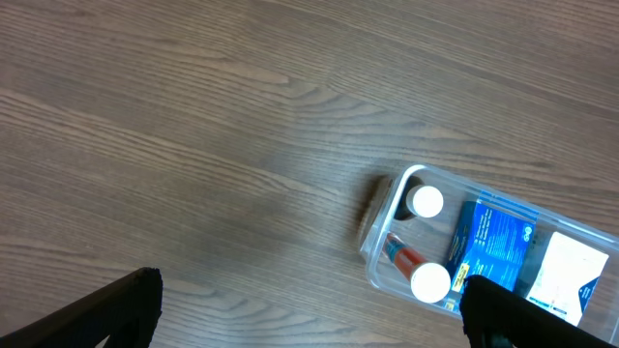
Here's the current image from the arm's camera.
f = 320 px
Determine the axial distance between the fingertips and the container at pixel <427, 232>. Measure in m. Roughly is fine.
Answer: 0.27m
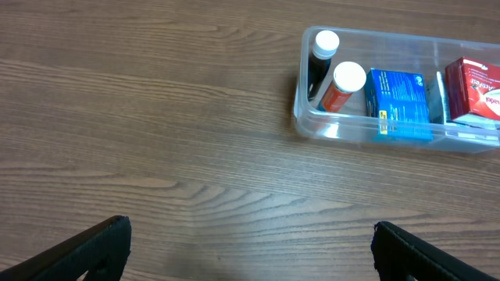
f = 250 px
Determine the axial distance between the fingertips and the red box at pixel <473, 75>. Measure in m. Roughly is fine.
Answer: 0.28m
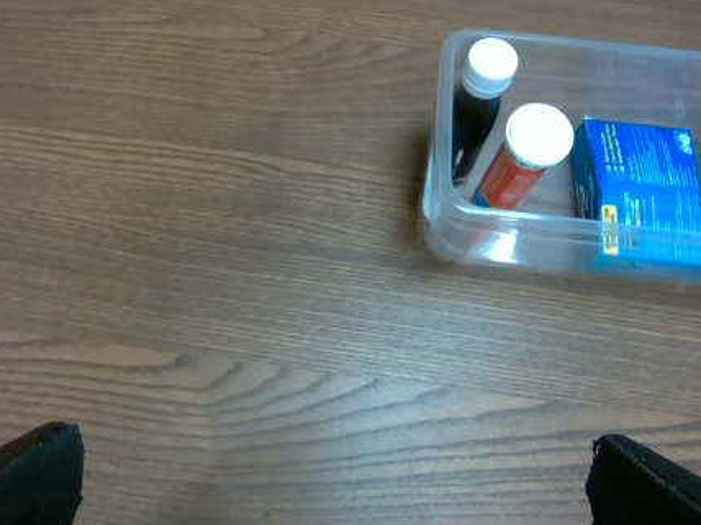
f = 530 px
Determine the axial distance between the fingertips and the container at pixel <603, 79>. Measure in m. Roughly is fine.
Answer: 0.31m
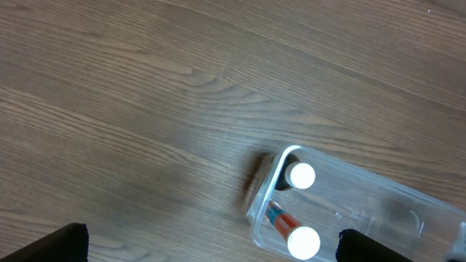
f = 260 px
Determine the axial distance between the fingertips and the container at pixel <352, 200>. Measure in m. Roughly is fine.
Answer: 0.27m
